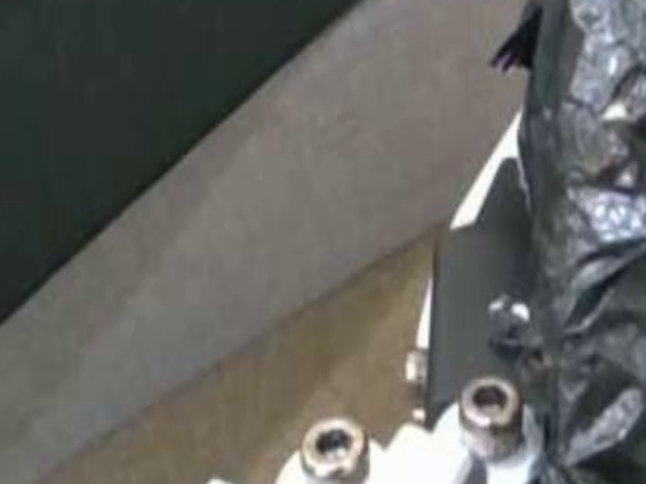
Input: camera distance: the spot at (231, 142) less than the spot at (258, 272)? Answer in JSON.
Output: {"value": true}
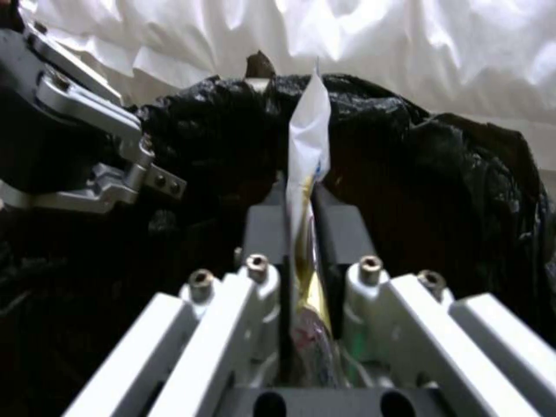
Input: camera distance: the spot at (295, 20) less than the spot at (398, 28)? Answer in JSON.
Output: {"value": false}
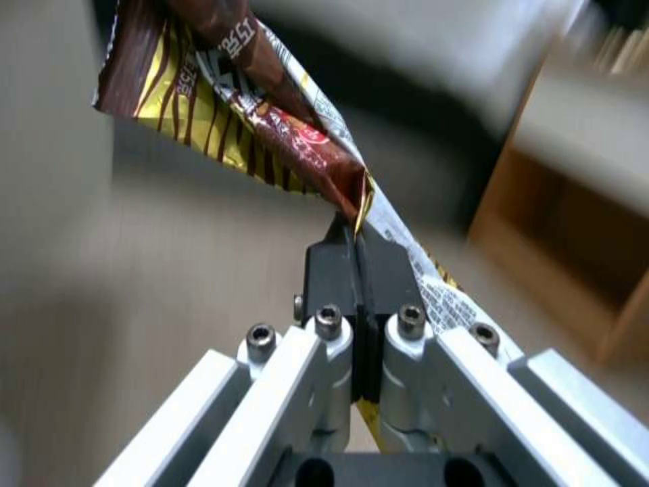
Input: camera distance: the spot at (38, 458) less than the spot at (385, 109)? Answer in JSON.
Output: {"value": true}
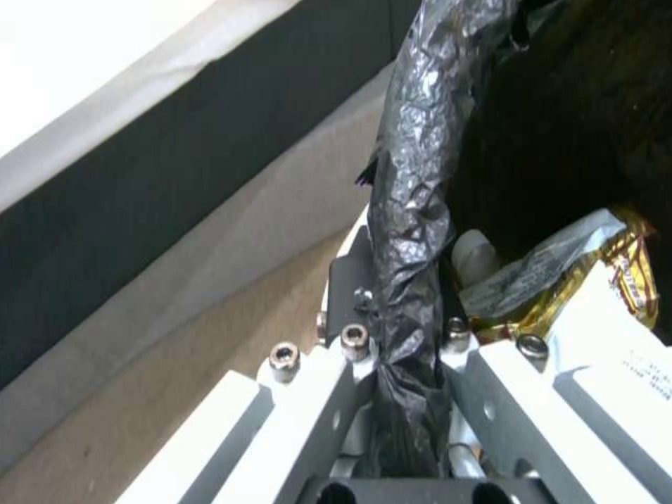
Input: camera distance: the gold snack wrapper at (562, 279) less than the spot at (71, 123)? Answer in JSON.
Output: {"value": true}
